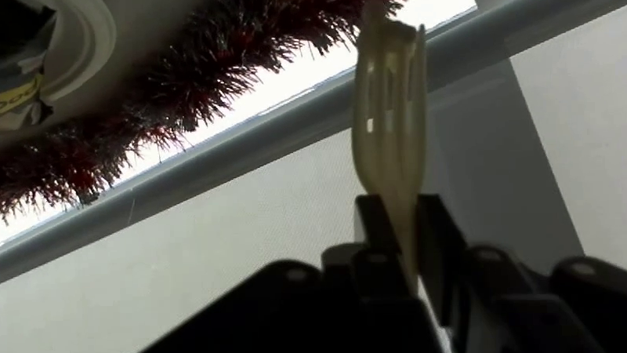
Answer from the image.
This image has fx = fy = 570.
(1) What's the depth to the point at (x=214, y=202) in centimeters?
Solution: ~63.0 centimetres
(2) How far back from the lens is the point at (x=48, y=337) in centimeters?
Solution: ~76.3 centimetres
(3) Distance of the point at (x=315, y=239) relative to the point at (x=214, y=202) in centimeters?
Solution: ~13.0 centimetres
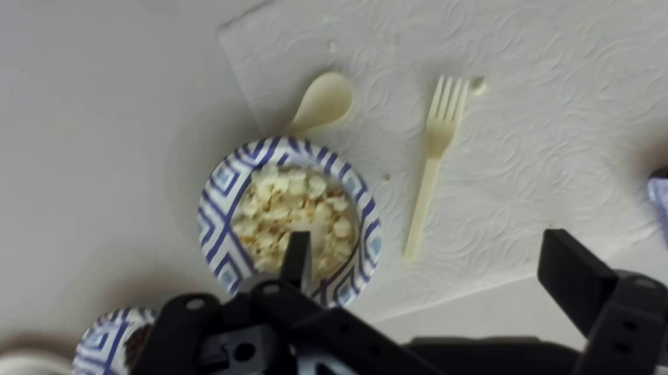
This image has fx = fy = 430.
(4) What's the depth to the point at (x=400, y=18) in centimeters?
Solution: ~32.0 centimetres
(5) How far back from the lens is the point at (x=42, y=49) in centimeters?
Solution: ~39.2 centimetres
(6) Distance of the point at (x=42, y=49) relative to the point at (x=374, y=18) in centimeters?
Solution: ~29.9 centimetres
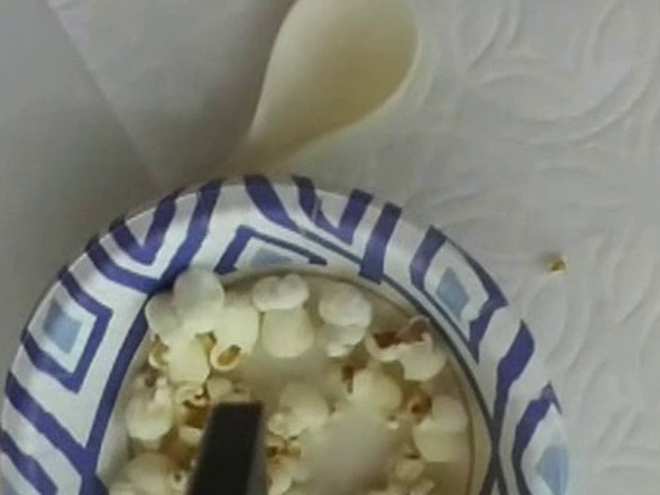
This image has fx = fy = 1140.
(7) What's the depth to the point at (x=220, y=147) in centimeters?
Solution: ~32.0 centimetres
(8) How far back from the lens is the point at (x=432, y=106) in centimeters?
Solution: ~30.7 centimetres
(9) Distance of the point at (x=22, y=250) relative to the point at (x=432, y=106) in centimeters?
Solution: ~12.6 centimetres
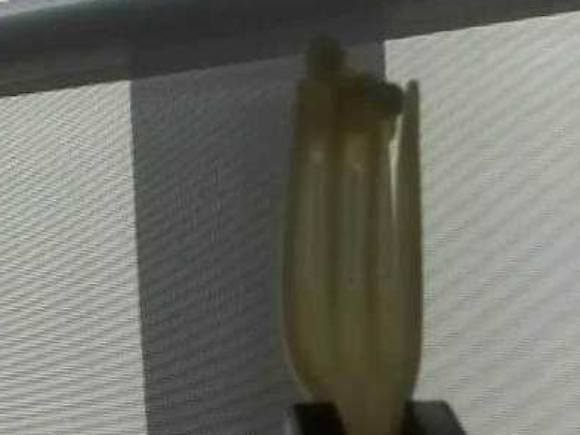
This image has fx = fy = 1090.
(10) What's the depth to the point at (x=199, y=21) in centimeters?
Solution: ~53.4 centimetres
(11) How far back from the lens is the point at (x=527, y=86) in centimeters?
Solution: ~50.4 centimetres
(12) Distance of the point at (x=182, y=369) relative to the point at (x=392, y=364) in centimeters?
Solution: ~37.2 centimetres
